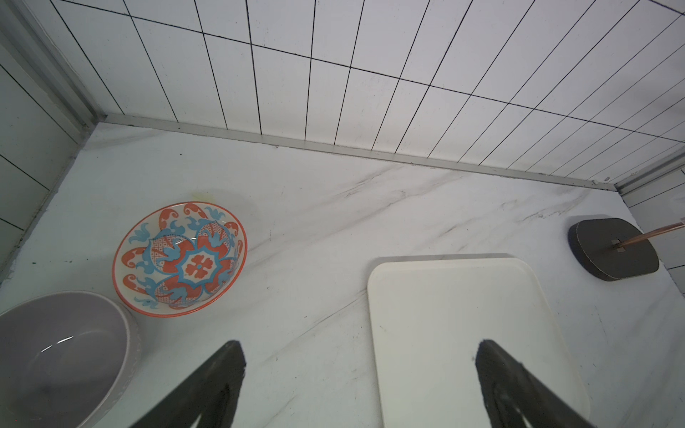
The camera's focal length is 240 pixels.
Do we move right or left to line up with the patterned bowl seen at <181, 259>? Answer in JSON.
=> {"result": "left"}
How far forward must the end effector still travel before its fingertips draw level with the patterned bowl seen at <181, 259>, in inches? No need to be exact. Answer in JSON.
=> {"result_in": 7}
